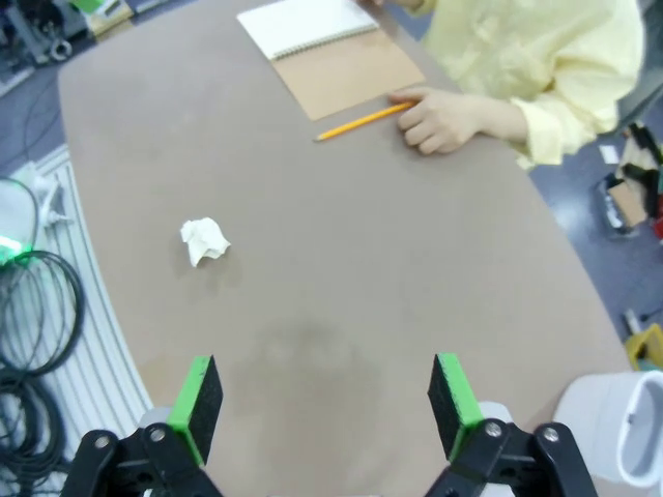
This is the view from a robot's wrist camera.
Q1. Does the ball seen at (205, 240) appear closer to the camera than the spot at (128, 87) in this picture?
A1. Yes.

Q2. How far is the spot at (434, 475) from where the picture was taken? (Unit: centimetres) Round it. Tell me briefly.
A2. Maybe 38 cm.

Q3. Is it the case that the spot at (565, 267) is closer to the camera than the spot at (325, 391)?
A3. No.

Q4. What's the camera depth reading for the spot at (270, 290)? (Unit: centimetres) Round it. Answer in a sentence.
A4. I'd estimate 43 cm.

